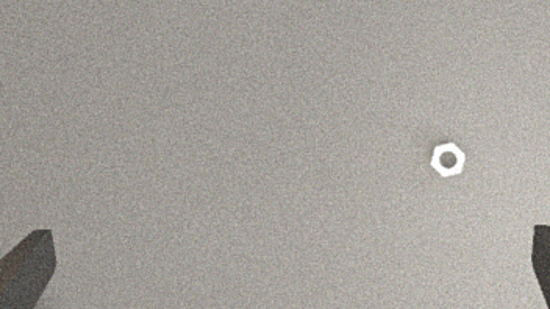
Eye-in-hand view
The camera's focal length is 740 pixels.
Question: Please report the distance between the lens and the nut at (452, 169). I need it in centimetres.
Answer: roughly 40.5 cm

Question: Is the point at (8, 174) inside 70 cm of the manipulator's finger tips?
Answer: yes

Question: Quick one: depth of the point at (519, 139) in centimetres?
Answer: roughly 40.8 cm

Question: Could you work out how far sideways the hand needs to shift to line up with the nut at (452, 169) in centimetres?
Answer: right by 6.9 cm

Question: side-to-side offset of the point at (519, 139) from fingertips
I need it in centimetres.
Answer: right by 10.6 cm

